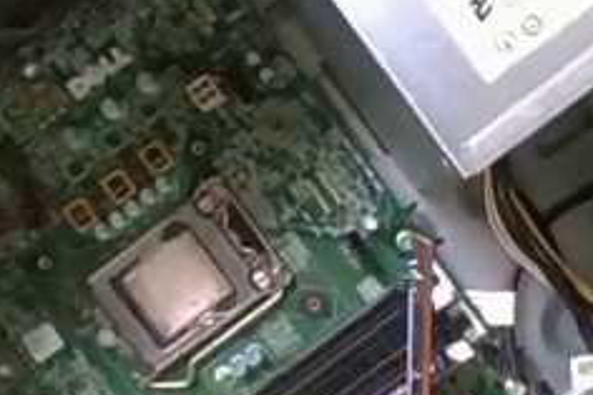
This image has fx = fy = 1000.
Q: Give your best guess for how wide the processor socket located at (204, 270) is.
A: Around 0.067 meters across.
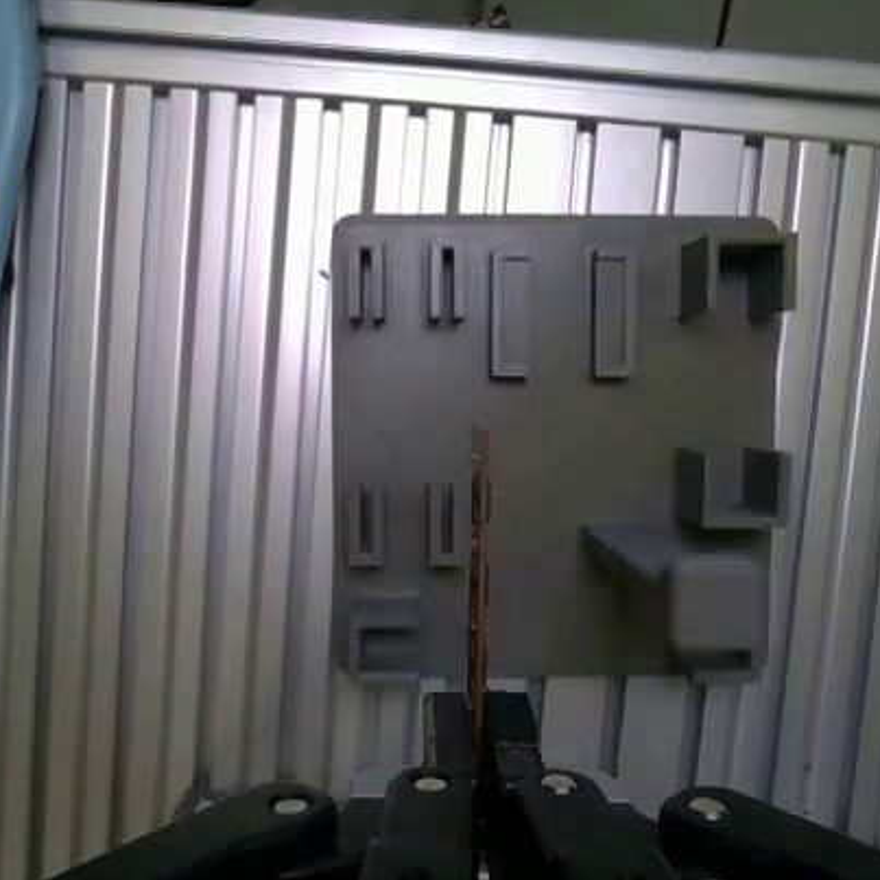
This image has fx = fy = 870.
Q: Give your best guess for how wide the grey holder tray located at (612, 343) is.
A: Around 0.205 meters across.
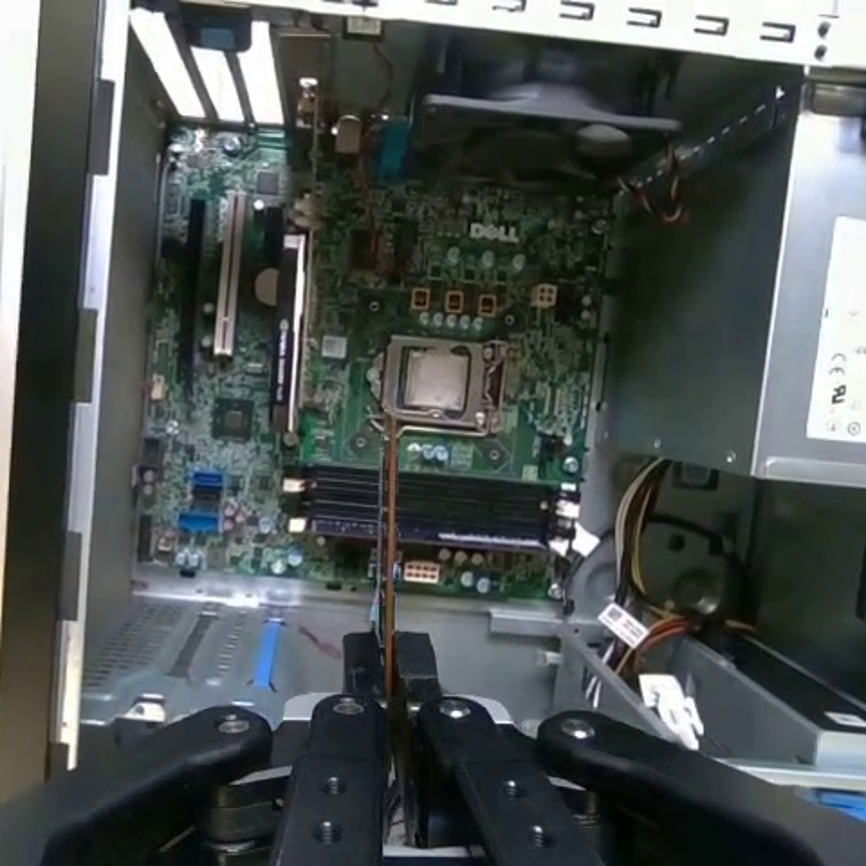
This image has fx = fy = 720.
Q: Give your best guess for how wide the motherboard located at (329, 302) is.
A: Around 0.246 meters across.
